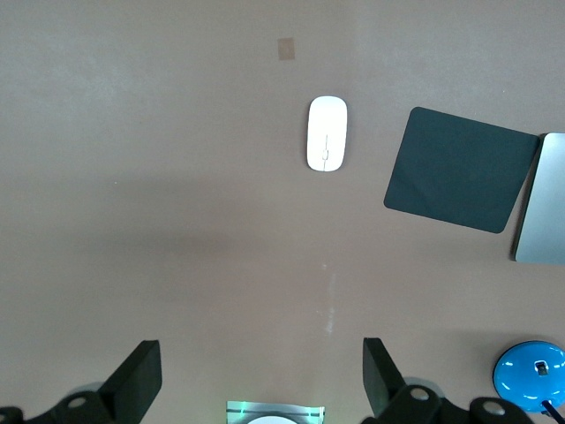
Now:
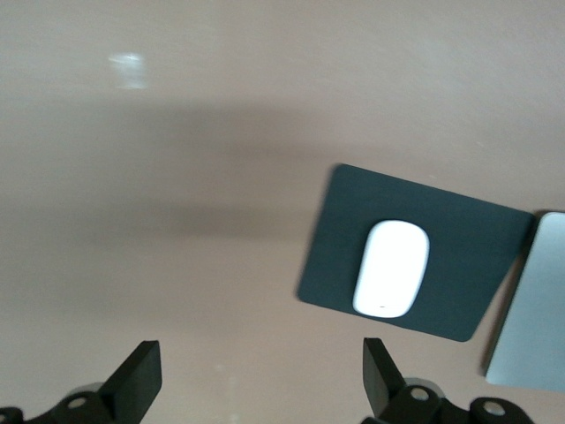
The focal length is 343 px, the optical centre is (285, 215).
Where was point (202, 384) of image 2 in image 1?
[309, 283]
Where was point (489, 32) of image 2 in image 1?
[506, 23]
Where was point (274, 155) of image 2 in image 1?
[374, 102]
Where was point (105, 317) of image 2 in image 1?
[241, 230]
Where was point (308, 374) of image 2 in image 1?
[389, 268]
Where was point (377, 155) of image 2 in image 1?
[440, 100]
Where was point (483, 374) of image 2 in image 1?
[512, 259]
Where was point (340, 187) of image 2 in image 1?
[416, 123]
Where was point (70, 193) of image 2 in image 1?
[231, 134]
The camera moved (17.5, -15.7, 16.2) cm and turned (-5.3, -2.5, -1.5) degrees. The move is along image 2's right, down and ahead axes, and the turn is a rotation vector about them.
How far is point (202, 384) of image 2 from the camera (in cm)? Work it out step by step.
In image 1: (309, 283)
Lens distortion: small
Without the rotation = (309, 283) rotated by (5.3, 2.5, 1.5) degrees = (322, 252)
Shift in y = 252 - 384 = -132 px
Pixels from centre = 252 - 215 = 37 px
Depth = (focal length · move down - pixels from centre · move ahead) / shift = (343 · (-15.7) - 37 · 16.2) / (-132) = (-5385.1 - 599.4) / (-132) = -5984.5 / (-132) = 45.3 cm
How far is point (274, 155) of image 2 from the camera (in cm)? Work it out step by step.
In image 1: (374, 102)
Lens distortion: small
Without the rotation = (374, 102) rotated by (5.3, 2.5, 1.5) degrees = (397, 67)
Shift in x = 397 - 274 = 123 px
Pixels from centre = 397 - 285 = 112 px
Depth = (focal length · move right - pixels from centre · move ahead) / shift = (343 · 17.5 - 112 · 16.2) / 123 = (6002.5 - 1814.4) / 123 = 4188.1 / 123 = 34.0 cm
